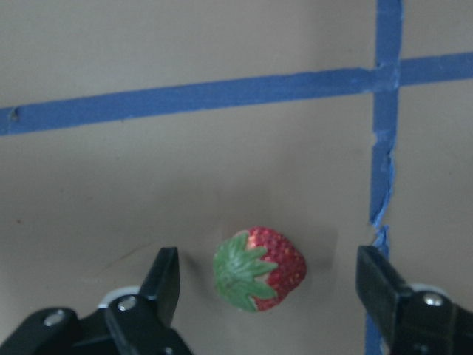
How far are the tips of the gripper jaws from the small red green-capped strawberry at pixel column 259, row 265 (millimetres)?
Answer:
Roughly 24 millimetres.
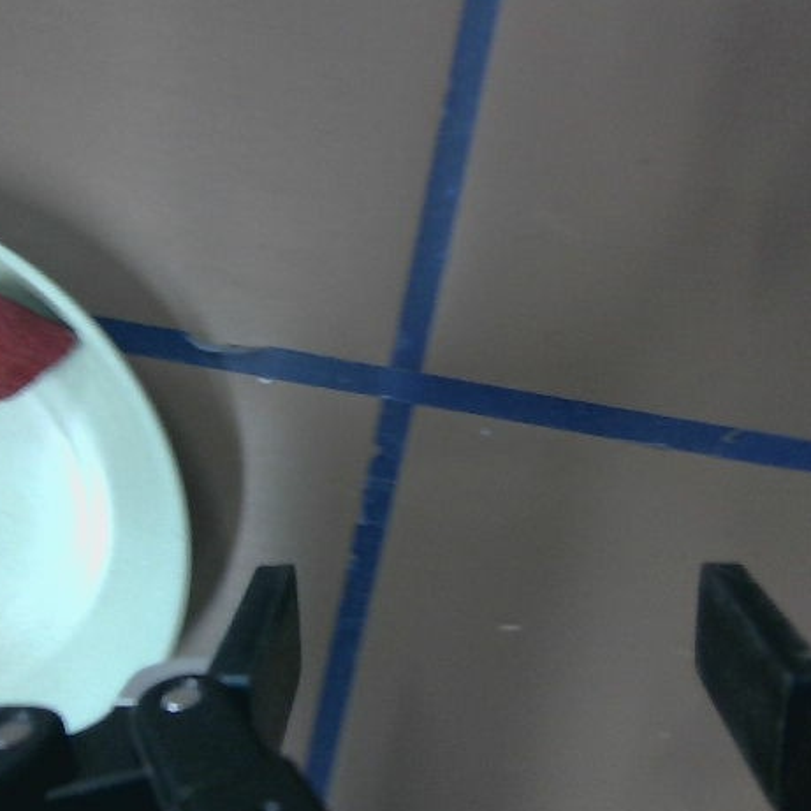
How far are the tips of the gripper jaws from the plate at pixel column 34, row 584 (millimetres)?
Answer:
Roughly 166 millimetres.
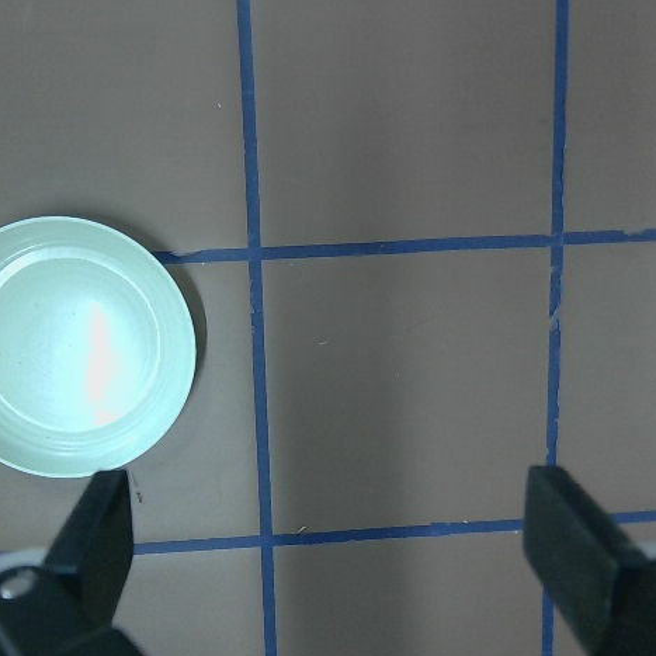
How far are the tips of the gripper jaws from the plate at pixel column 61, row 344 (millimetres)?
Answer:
Roughly 390 millimetres.
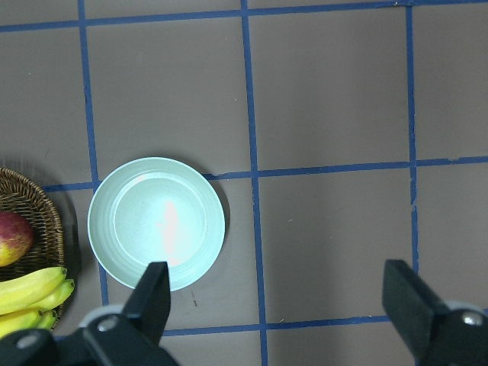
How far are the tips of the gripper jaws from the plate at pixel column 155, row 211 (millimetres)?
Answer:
Roughly 401 millimetres.
